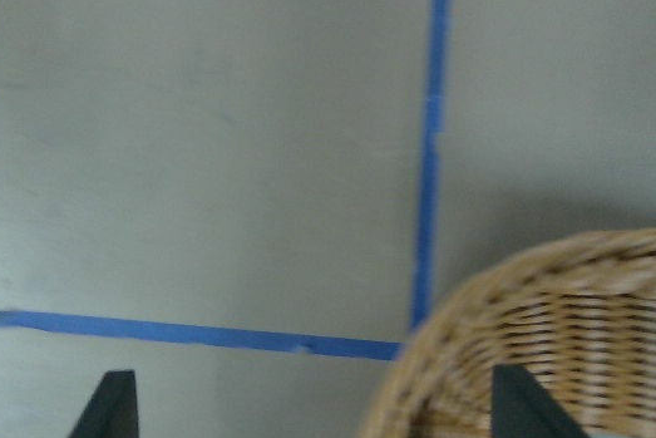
1. How much lateral travel brings the tool tip in line with the basket at (572, 308)? Reply in plain English.
The lateral offset of the basket at (572, 308) from the gripper fingertips is 14.3 cm to the right.
2. Approach-axis distance from fingertips to the basket at (572, 308), please. Reply in plain English.
The axial distance from the jaws to the basket at (572, 308) is 13.5 cm.
